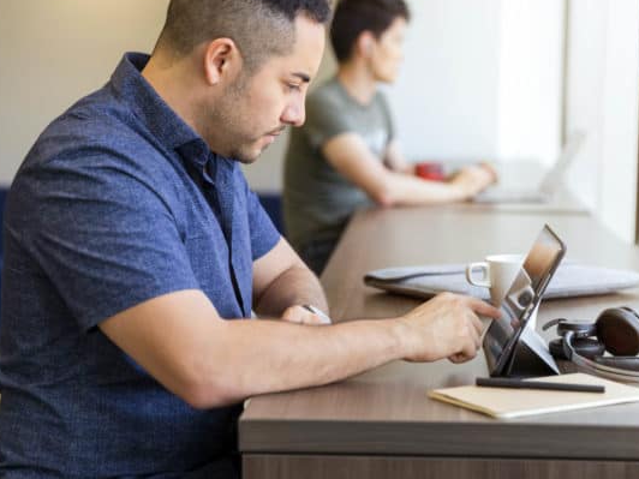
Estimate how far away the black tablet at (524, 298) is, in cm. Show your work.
Opposite edges: (546, 224), (537, 376)
Real size ≈ 20.1 cm
Size in pixels = sqrt((546 - 537)^2 + (376 - 224)^2) = 152 px
Focal length ≈ 1170 px
Distance from the camera = focal length * real size / size in pixels = 1170 * 20.1 / 152 = 154.7 cm
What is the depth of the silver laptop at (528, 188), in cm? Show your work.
Opposite edges: (474, 200), (586, 138)
Real size ≈ 41.7 cm
Size in pixels = sqrt((586 - 474)^2 + (200 - 138)^2) = 128 px
Distance from the camera = focal length * real size / size in pixels = 1170 * 41.7 / 128 = 381.2 cm
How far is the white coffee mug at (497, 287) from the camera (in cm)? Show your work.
Opposite edges: (466, 265), (535, 327)
Real size ≈ 14.7 cm
Size in pixels = sqrt((535 - 466)^2 + (327 - 265)^2) = 93 px
Distance from the camera = focal length * real size / size in pixels = 1170 * 14.7 / 93 = 184.9 cm
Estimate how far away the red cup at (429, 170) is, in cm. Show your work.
Opposite edges: (413, 170), (444, 172)
Real size ≈ 11.2 cm
Size in pixels = sqrt((444 - 413)^2 + (172 - 170)^2) = 31 px
Distance from the camera = focal length * real size / size in pixels = 1170 * 11.2 / 31 = 422.7 cm
